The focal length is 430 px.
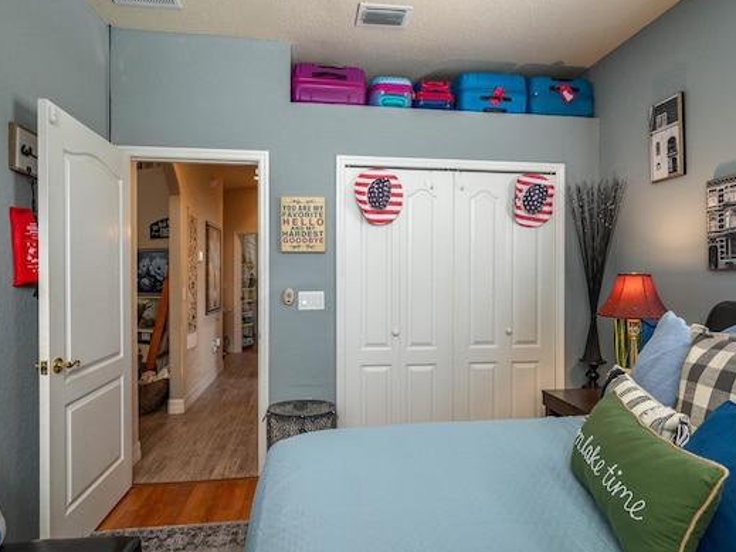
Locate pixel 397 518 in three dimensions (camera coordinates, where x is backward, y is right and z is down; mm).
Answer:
(-1126, 78, 638)

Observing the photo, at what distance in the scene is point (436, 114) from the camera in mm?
2972

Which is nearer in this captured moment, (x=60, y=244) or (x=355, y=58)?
(x=60, y=244)

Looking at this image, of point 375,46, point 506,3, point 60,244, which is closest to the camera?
point 60,244

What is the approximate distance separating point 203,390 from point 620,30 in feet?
16.3

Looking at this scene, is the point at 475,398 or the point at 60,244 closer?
the point at 60,244

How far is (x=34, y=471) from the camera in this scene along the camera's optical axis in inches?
76.9

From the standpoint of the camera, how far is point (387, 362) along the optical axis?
9.59ft

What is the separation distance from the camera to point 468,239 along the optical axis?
3.00 metres

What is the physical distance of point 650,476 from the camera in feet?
3.15

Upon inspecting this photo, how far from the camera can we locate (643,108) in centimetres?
264

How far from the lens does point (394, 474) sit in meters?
1.37

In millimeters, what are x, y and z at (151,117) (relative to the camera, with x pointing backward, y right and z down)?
(-2683, -1337, -976)

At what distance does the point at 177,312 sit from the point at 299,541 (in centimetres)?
352

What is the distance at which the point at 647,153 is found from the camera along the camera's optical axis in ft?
8.61

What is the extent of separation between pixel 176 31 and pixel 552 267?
2.90 metres

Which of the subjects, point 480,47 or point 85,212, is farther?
point 480,47

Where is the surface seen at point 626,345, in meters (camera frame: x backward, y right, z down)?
(-2.45, 1.47, 0.40)

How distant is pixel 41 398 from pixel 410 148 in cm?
242

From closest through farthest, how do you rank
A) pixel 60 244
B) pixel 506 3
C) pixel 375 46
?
pixel 60 244 → pixel 506 3 → pixel 375 46

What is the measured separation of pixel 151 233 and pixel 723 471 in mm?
5040

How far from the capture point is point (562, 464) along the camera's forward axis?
1.41 m

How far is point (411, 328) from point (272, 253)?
3.47ft
